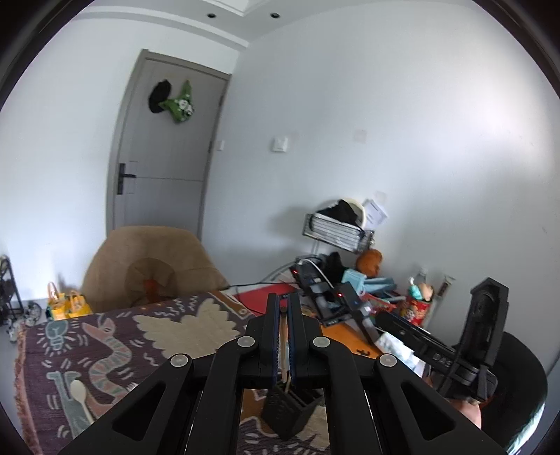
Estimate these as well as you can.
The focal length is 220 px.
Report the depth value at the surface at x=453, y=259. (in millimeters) Its depth is about 592 millimeters.
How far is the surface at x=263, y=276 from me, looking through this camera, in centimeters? I'd estimate 130.4 centimeters.
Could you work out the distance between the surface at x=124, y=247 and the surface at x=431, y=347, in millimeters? About 847 millimeters, straight-line.
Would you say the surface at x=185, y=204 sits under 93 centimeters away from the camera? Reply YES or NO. NO
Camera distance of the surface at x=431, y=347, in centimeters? Depth: 14.5 centimeters.
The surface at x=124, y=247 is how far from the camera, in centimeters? I'd say 62.0 centimeters.
